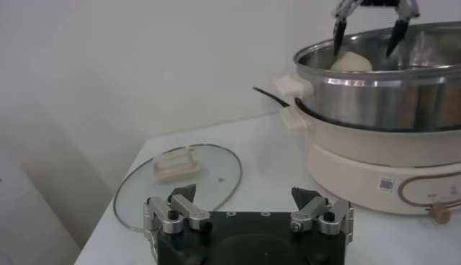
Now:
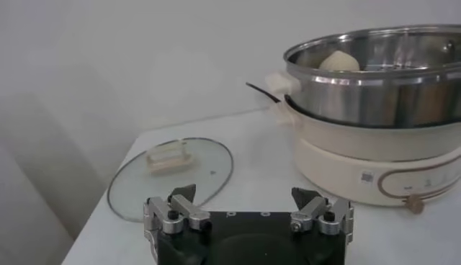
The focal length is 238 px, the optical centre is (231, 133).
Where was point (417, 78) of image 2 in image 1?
[439, 78]
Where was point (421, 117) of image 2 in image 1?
[445, 119]
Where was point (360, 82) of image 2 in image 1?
[376, 83]
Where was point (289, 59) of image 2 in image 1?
[299, 61]
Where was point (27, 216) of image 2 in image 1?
[35, 224]
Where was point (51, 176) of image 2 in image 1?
[60, 184]
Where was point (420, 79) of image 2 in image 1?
[442, 79]
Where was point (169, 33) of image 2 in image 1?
[176, 39]
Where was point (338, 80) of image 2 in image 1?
[352, 81]
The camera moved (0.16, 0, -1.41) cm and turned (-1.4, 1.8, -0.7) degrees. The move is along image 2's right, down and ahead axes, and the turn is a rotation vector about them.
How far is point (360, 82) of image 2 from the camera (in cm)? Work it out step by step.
Same point in image 1: (376, 83)
Lens distortion: small
Without the rotation = (376, 83) rotated by (1.4, -1.8, 0.7) degrees = (367, 80)
Disparity in x = 367 − 360 = 7 px, too small to triangulate
Estimated depth ≈ 28.2 cm
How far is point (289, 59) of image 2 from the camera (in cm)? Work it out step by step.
Same point in image 1: (299, 61)
Lens distortion: small
Without the rotation = (299, 61) rotated by (1.4, -1.8, 0.7) degrees = (292, 56)
Disparity in x = 292 − 289 = 3 px, too small to triangulate
Estimated depth ≈ 42.3 cm
